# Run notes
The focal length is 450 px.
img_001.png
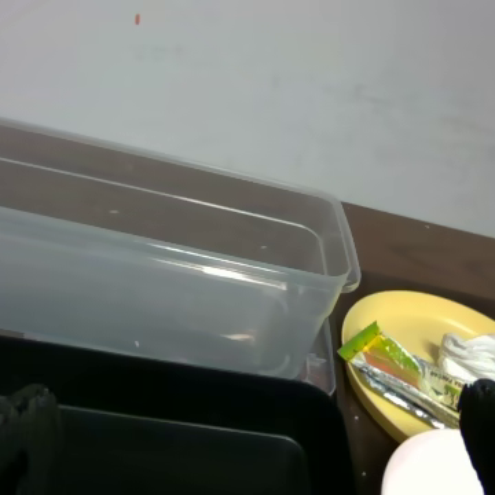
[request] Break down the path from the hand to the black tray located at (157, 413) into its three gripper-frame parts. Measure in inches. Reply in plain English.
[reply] In gripper coordinates, the offset from the fingertips to the black tray located at (157, 413) is 2.3 inches left, 5.4 inches down and 5.0 inches forward.
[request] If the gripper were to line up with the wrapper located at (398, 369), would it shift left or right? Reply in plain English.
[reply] For alignment with the wrapper located at (398, 369), the direction of travel is right.
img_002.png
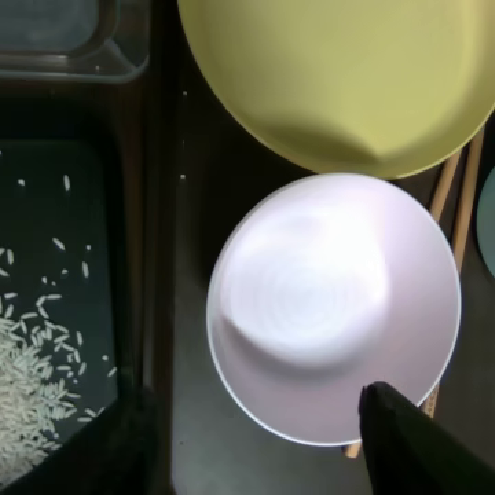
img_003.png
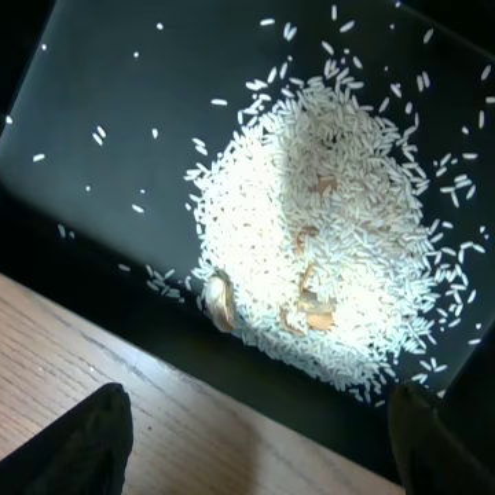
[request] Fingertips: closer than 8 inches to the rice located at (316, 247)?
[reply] Yes
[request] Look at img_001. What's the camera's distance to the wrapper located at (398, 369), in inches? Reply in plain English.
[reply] Seen from the camera, the wrapper located at (398, 369) lies at a depth of 13.1 inches.
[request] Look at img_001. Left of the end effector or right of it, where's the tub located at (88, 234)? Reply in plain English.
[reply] The tub located at (88, 234) is positioned to the gripper's left.
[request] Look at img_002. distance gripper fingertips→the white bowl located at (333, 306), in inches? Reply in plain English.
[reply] From the end effector fingertips to the white bowl located at (333, 306) it is 6.0 inches.
